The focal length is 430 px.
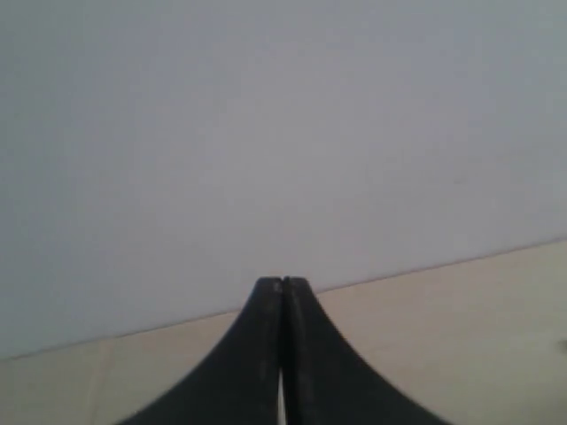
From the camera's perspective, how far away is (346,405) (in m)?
0.06

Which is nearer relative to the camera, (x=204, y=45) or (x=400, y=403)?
(x=400, y=403)

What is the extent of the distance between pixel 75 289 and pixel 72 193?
158 mm

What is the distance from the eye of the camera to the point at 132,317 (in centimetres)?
61.8

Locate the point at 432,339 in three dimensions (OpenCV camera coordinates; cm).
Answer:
(16.8, 16.3, 48.8)

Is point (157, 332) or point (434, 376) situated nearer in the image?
point (434, 376)

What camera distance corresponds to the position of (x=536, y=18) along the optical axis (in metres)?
0.41

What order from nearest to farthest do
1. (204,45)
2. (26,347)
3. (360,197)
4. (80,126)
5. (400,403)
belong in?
(400,403) < (204,45) < (80,126) < (360,197) < (26,347)

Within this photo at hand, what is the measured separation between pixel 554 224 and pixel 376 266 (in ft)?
0.72

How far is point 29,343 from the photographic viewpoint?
2.093 feet

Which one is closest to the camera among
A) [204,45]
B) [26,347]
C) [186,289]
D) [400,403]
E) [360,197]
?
[400,403]

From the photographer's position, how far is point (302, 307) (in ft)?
0.32

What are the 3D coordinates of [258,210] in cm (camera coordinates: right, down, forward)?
(-2.8, 2.1, 51.5)

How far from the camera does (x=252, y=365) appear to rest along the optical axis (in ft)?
0.24

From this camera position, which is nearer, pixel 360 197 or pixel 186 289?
pixel 360 197

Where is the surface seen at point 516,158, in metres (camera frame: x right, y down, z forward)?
(0.260, -0.038, 0.486)

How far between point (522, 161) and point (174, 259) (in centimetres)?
42.7

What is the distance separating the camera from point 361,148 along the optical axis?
0.47 meters

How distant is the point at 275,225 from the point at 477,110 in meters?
0.26

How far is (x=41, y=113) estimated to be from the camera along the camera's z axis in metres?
0.44

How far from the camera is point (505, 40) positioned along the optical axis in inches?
16.32

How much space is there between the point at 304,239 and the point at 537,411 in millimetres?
286

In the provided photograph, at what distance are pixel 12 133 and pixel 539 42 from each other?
52.5 cm
